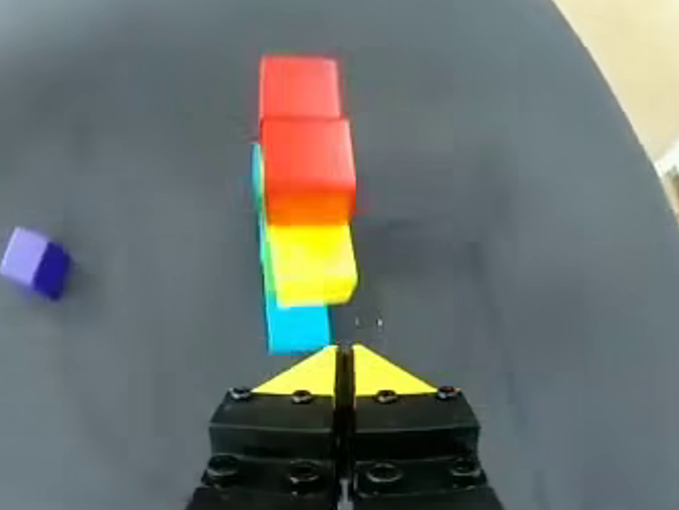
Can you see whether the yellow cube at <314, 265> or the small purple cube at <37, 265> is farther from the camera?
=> small purple cube
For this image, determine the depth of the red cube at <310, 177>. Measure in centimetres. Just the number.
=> 13.6
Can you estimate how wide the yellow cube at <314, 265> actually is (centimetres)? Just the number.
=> 3.0
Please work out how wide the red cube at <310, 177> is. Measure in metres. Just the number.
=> 0.029
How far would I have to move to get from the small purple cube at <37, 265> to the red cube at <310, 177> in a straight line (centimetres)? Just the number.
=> 17.4
